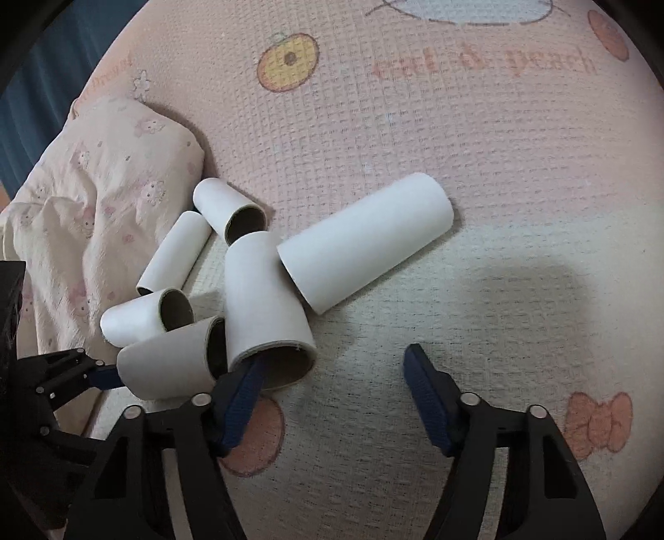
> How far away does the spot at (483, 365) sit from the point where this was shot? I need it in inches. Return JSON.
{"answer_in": 3.6}
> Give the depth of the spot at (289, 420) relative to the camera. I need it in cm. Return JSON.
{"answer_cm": 10.4}
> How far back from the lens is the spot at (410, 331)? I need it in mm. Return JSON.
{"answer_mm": 115}
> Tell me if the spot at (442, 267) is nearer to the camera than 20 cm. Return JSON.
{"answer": true}
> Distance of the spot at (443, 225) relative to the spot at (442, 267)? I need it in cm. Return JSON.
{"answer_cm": 2.4}
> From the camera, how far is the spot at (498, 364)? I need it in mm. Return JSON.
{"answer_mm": 89}
